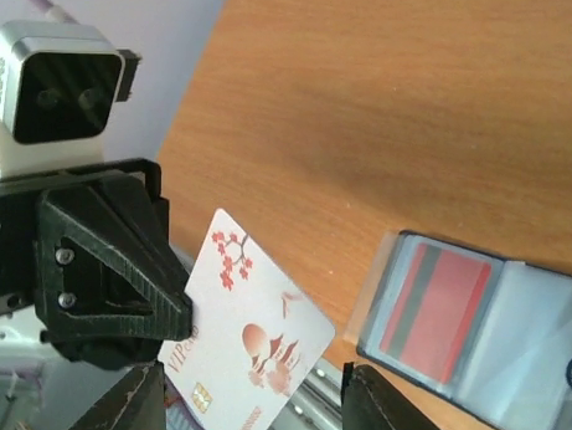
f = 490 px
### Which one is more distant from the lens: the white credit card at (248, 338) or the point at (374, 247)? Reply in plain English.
As for the white credit card at (248, 338) and the point at (374, 247), the farther away is the point at (374, 247).

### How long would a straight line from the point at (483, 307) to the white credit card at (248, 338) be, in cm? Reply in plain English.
The straight-line distance between the point at (483, 307) and the white credit card at (248, 338) is 21.7 cm.

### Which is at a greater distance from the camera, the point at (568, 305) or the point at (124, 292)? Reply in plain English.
Between the point at (568, 305) and the point at (124, 292), the greater distance from the camera belongs to the point at (568, 305).

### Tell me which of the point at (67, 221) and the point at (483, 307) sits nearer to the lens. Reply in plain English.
In this photo, of the point at (67, 221) and the point at (483, 307), the one closer to the camera is the point at (67, 221).

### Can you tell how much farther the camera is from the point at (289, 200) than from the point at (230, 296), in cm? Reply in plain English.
Compared with the point at (230, 296), the point at (289, 200) is farther from the lens by 33.1 cm.

